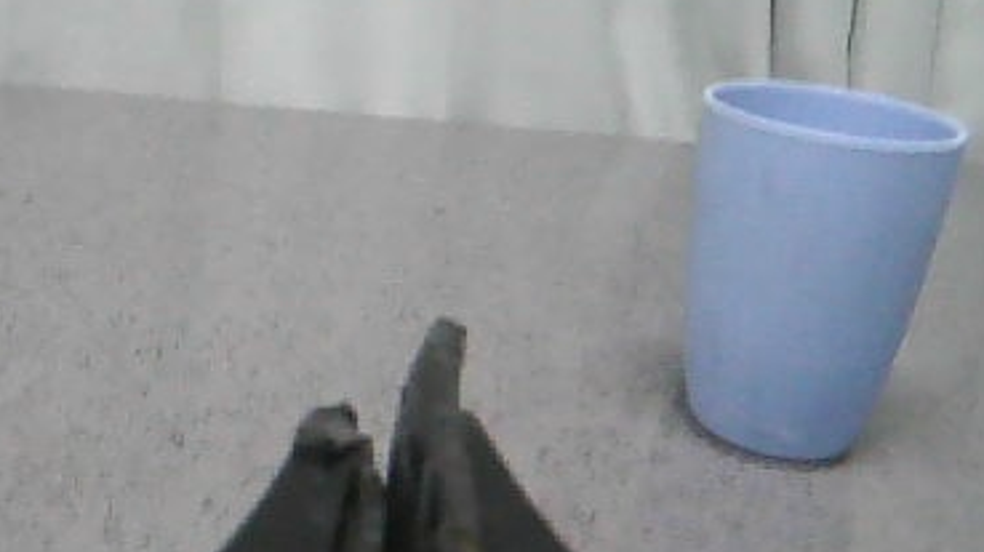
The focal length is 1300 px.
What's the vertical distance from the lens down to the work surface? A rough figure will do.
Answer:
185 mm
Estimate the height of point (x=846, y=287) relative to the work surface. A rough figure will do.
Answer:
64 mm
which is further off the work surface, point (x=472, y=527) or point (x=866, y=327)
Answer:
Point (x=472, y=527)
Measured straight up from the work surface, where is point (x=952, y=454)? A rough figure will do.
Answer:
0 mm
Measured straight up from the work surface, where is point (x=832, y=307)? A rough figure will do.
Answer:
57 mm
